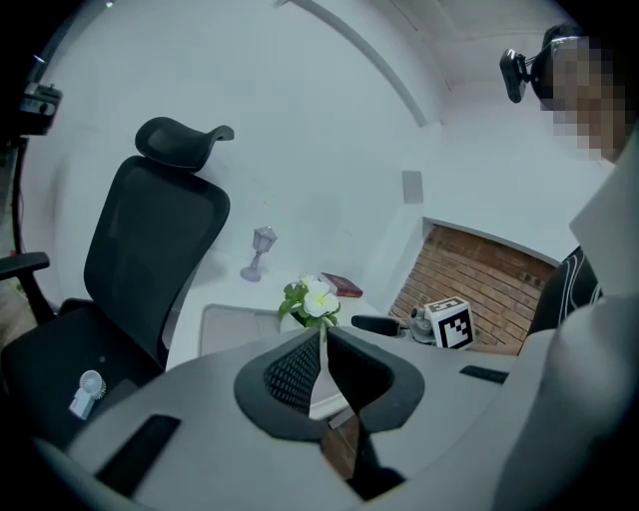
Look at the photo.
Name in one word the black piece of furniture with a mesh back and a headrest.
Chair
Please determine how far apart point (376, 128) and the flower at (315, 298) are. Report lengths in millimetres. No need to be exact. Spell it out.
nine hundred forty-one millimetres
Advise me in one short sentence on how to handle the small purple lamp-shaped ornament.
Grip it gently around its slim stem and keep it upright so that it doesn't tip over.
What's the range from the camera to point (358, 206)? Report lengths in millimetres. No need to be exact. Spell it out.
seven hundred eighty-three millimetres
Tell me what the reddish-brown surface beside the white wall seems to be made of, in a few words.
Brick
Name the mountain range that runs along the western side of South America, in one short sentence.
The Andes run along the western side of South America.
Give me the range from the camera to the flower at (315, 298). Report lengths in millimetres. No need to be exact. Spell it out.
two hundred forty-five millimetres
How far back from the lens is point (267, 330)? Report lengths in millimetres. No need to be exact. Spell it out.
two hundred seventy-seven millimetres
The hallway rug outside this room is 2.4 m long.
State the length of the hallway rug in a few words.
2.4 m
